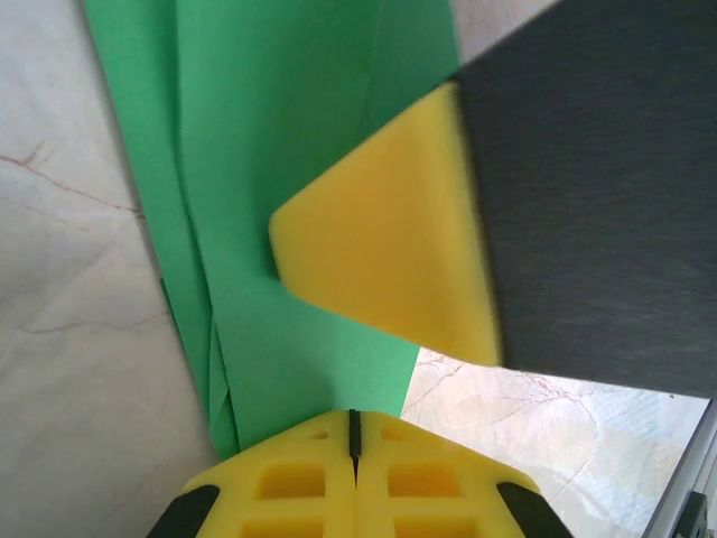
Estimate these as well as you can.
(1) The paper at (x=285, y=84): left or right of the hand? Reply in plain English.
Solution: Left!
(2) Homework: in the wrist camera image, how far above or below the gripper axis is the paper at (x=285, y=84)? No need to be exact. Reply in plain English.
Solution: About 0.07m up.
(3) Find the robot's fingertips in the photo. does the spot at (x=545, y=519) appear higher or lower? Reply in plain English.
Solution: In the photo, the spot at (x=545, y=519) appears lower than the robot's fingertips.
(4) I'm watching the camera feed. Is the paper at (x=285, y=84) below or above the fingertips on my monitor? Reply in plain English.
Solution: In the camera image, the paper at (x=285, y=84) is above the fingertips.
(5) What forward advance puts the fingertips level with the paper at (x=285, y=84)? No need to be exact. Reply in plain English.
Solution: 0.02m along the approach axis.
